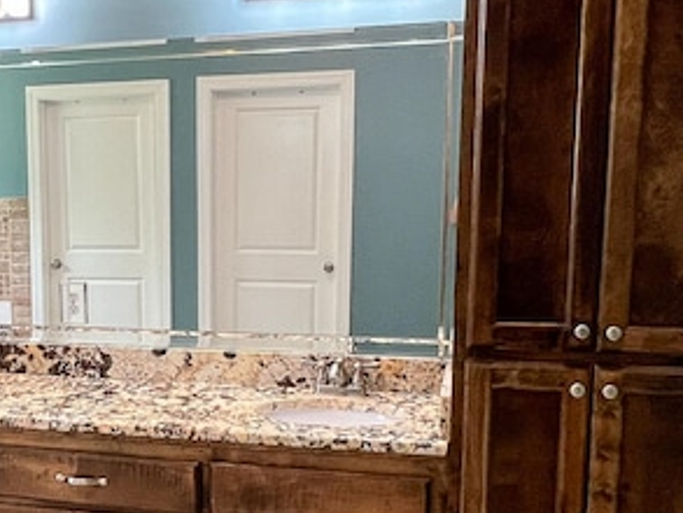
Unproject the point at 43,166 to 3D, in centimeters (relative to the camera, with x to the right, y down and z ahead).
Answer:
(-91, -28, 263)

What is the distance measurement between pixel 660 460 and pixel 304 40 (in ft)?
4.55

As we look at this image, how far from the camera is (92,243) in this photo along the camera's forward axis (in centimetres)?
263

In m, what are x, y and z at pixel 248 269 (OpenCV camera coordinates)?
(-0.27, 0.04, 2.57)

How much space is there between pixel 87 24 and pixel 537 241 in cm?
149

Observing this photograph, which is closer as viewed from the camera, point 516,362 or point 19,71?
point 516,362

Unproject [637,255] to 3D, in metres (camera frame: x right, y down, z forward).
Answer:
(0.60, 0.00, 1.98)

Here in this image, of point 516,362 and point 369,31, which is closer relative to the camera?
point 516,362

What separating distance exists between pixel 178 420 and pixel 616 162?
44.5 inches

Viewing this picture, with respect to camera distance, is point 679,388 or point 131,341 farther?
point 131,341

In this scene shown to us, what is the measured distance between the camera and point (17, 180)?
2646 mm

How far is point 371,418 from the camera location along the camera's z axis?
2.30 metres

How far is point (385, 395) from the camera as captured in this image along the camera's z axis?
2.52 meters

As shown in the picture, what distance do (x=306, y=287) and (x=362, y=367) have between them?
27cm

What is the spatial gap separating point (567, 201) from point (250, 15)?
109 cm

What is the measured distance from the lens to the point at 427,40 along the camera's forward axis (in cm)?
249

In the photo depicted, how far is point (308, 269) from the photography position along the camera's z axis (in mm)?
2544

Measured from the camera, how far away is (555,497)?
202cm

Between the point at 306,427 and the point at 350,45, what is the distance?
1.06 meters

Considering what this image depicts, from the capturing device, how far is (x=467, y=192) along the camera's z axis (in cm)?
202

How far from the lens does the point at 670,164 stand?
1.98m
